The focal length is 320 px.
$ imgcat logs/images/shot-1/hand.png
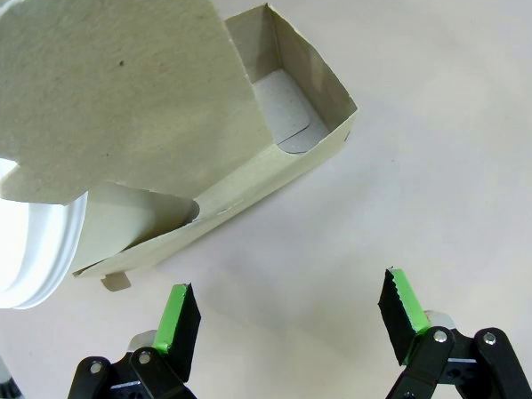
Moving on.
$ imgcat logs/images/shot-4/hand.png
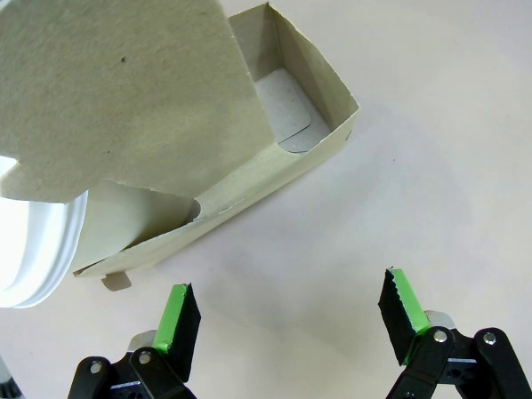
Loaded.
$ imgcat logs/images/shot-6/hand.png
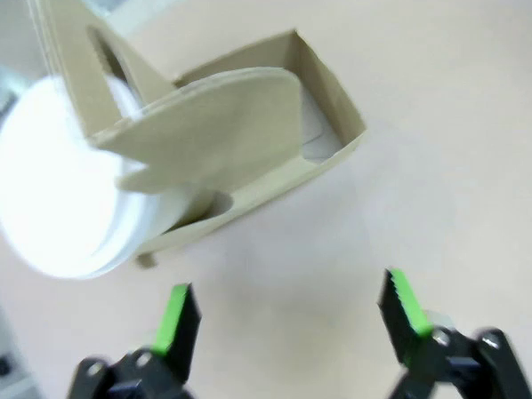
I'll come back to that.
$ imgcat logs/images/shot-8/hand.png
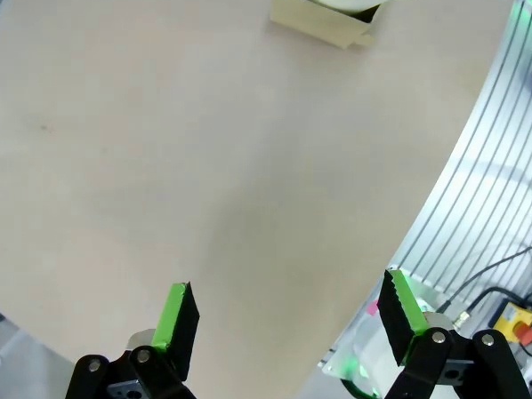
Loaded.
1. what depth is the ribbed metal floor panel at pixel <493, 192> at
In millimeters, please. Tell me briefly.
475 millimetres from the camera.
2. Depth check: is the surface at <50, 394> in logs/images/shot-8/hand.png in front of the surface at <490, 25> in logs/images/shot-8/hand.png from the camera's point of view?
no
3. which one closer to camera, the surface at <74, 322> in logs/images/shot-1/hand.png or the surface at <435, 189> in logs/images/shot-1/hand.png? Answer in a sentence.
The nearer one is the surface at <435, 189> in logs/images/shot-1/hand.png.
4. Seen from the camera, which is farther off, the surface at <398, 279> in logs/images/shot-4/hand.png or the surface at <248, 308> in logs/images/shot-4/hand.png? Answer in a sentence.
The surface at <248, 308> in logs/images/shot-4/hand.png is more distant.
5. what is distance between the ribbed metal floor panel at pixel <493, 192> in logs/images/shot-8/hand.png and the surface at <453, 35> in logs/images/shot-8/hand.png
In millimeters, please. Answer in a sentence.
It comes to 316 millimetres.
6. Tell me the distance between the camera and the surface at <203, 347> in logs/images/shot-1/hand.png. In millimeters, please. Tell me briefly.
Estimated at 241 millimetres.
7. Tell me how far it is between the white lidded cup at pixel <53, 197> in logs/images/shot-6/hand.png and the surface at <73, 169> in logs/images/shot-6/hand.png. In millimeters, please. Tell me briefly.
Looks like 16 millimetres.
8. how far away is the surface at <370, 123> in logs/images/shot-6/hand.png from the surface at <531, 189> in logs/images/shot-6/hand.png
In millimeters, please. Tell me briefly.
~182 millimetres
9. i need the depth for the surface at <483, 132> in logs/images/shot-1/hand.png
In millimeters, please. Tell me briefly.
Somewhere near 220 millimetres.
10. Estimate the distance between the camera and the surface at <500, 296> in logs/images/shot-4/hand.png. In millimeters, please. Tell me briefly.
Looks like 206 millimetres.
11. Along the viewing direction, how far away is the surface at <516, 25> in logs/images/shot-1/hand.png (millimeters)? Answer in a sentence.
The surface at <516, 25> in logs/images/shot-1/hand.png sits about 218 millimetres away.
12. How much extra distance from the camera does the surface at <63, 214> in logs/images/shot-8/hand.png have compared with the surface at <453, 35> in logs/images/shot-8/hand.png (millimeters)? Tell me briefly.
Estimated 46 millimetres.
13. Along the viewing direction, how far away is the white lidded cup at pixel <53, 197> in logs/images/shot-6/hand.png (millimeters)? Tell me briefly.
Depth: 112 millimetres.
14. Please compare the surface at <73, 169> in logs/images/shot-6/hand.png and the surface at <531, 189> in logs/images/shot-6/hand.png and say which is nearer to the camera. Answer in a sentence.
The surface at <73, 169> in logs/images/shot-6/hand.png is closer.
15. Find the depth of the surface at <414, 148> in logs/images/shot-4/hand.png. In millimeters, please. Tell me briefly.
Depth: 228 millimetres.
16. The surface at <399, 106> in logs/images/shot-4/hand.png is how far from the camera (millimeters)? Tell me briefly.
Close to 232 millimetres.
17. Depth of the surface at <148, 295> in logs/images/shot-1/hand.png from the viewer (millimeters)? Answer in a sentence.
The surface at <148, 295> in logs/images/shot-1/hand.png sits about 252 millimetres away.
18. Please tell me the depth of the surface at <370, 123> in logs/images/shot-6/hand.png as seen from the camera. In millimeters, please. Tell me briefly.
270 millimetres.
